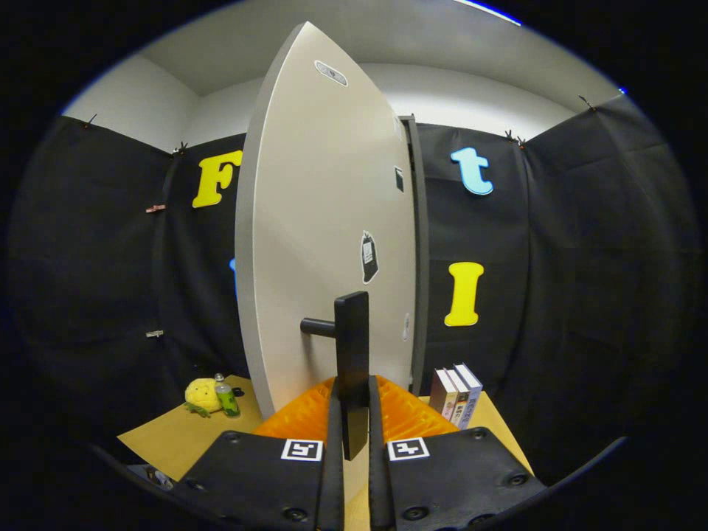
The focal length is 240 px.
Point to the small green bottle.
(226, 398)

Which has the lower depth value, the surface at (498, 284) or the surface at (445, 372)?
The surface at (445, 372)

